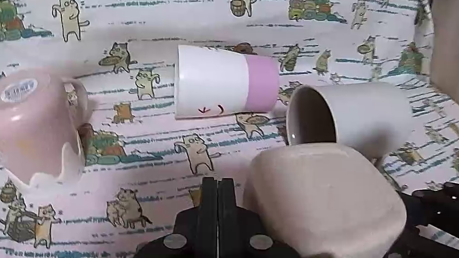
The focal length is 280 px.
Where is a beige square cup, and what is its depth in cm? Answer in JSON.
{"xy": [323, 210], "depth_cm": 9.3}
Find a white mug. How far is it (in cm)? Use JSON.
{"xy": [355, 113], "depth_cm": 20.9}
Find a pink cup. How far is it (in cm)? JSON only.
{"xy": [32, 127], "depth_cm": 17.5}
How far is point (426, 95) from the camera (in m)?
0.390
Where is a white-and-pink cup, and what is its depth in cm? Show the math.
Pixel: (224, 85)
Opposite edges: (174, 82), (279, 82)
Apparent span = 279 - 174 = 105 px
Actual span ≈ 10.7 cm
Distance = focal length × actual span / apparent span = 280 × 10.7 / 105 = 28.5 cm
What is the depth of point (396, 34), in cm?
42.3
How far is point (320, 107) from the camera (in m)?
0.268
